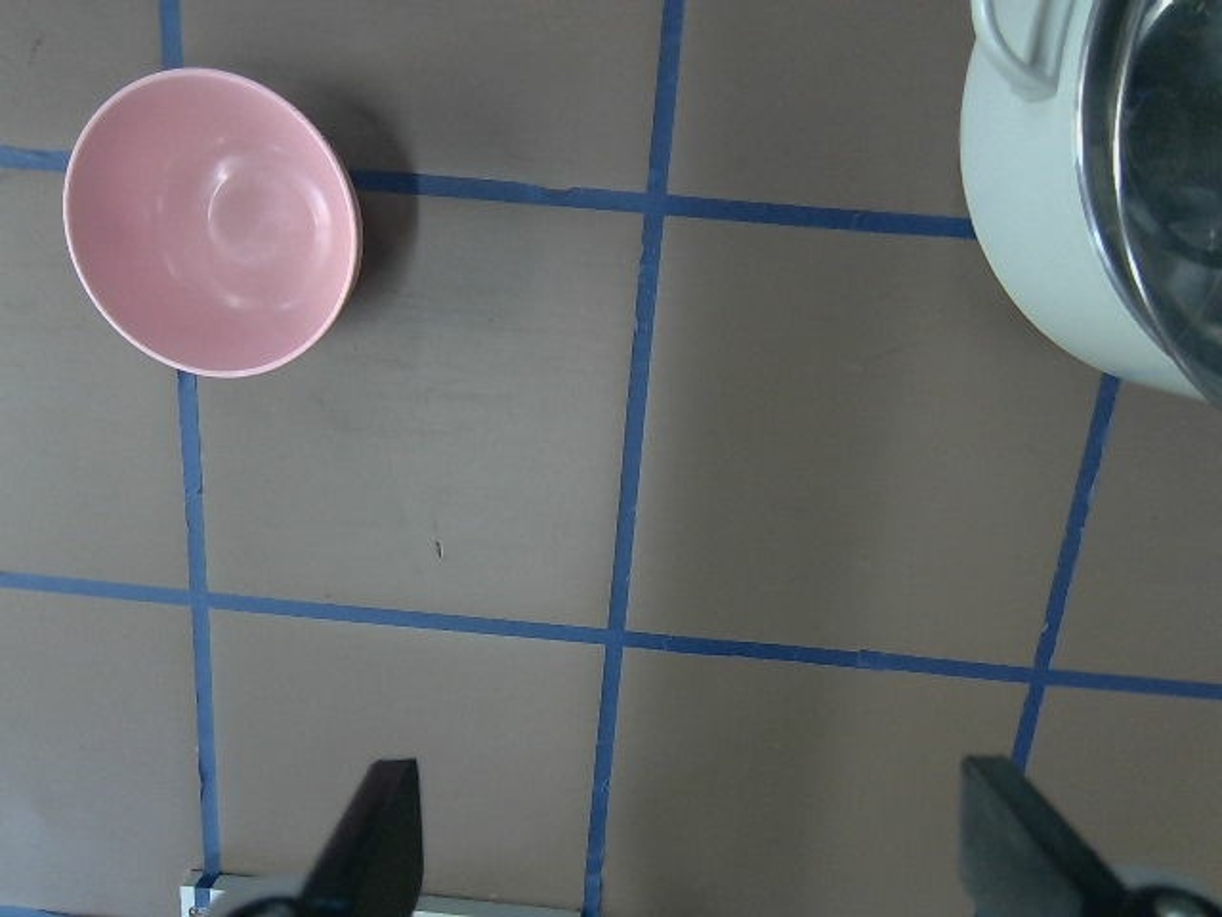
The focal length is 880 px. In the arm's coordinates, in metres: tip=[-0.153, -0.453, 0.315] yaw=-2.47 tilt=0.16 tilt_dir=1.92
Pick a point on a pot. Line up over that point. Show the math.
Pot: pixel (1093, 96)
Spot straight below the gripper: (670, 415)
Offset right in the image ≈ 0.142 m
Offset up in the image ≈ 0.139 m
Image right, in the arm's axes = (cos(yaw), sin(yaw)) = (cos(-2.47), sin(-2.47)) = (-0.783, -0.622)
Image up, in the arm's axes = (-sin(yaw), cos(yaw)) = (0.622, -0.783)
Move = offset right · image right + offset up · image up = 0.142 · (-0.783, -0.622) + 0.139 · (0.622, -0.783) = (-0.025, -0.197) m
New position = tip + move = (-0.153, -0.453) + (-0.025, -0.197) = (-0.178, -0.650) m
Length of the move = √((-0.025)² + (-0.197)²) = 0.199 m
Lined up already (within 0.02 m)? 0.199 ≥ 0.02, so no
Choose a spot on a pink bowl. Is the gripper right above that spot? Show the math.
Pink bowl: pixel (214, 218)
Spot straight below the gripper: (670, 415)
Offset right in the image ≈ -0.225 m
Offset up in the image ≈ 0.103 m
Image right, in the arm's axes = (cos(yaw), sin(yaw)) = (cos(-2.47), sin(-2.47)) = (-0.783, -0.622)
Image up, in the arm's axes = (-sin(yaw), cos(yaw)) = (0.622, -0.783)
Move = offset right · image right + offset up · image up = -0.225 · (-0.783, -0.622) + 0.103 · (0.622, -0.783) = (0.240, 0.059) m
New position = tip + move = (-0.153, -0.453) + (0.240, 0.059) = (0.087, -0.394) m
Length of the move = √(0.240² + 0.059²) = 0.247 m
Lined up (within 0.02 m)? 0.247 ≥ 0.02, so no
